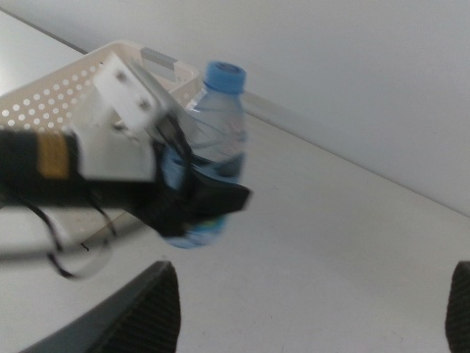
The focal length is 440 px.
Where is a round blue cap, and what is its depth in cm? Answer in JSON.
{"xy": [225, 76], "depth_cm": 34.3}
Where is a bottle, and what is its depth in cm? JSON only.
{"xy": [216, 142], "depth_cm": 33.6}
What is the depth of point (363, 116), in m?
0.64
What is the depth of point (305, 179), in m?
0.67
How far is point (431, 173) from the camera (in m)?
0.62
